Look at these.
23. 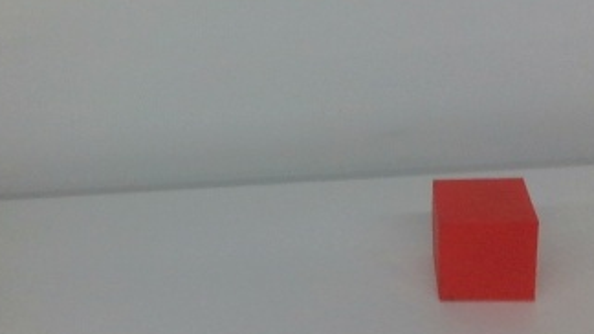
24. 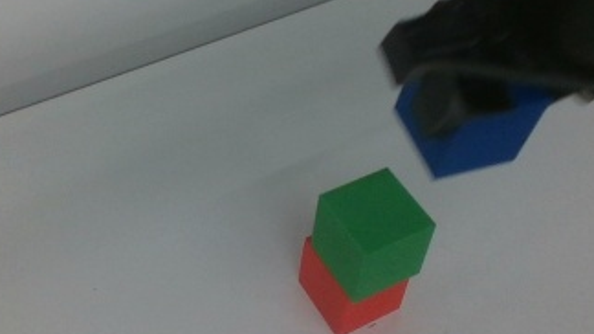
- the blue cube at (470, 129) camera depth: 36 centimetres.
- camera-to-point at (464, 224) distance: 60 centimetres.
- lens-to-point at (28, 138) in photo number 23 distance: 62 centimetres.
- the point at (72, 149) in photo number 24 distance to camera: 62 centimetres.
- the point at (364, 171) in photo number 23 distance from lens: 63 centimetres.
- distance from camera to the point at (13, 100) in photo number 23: 61 centimetres.
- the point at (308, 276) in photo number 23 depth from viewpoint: 48 centimetres.
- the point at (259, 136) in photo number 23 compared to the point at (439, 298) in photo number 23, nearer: The point at (439, 298) in photo number 23.
